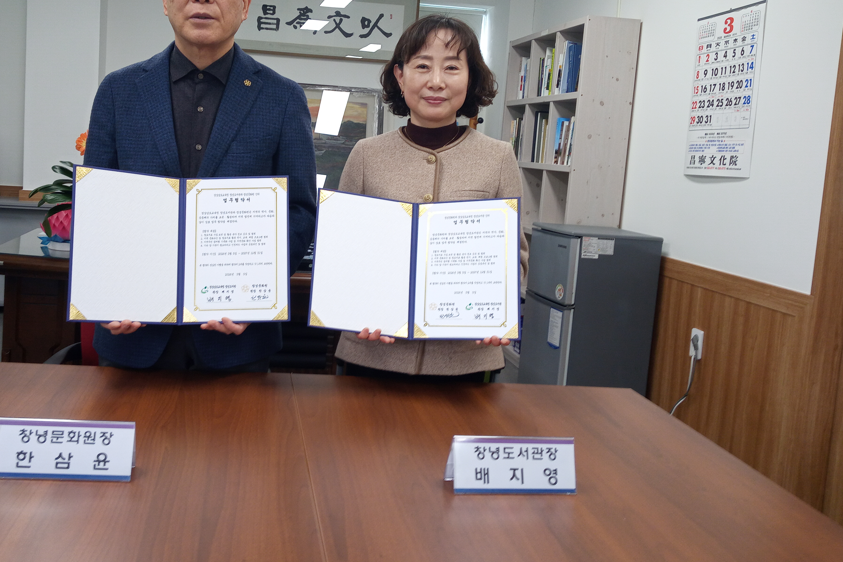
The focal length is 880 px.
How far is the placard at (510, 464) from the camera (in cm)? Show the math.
Edge pixels: (446, 464), (575, 464)
Real size ≈ 20.3 cm
Size in pixels = 575 − 446 = 129 px
Depth = focal length × real size ÷ size in pixels = 880 × 20.3 ÷ 129 = 138.5 cm
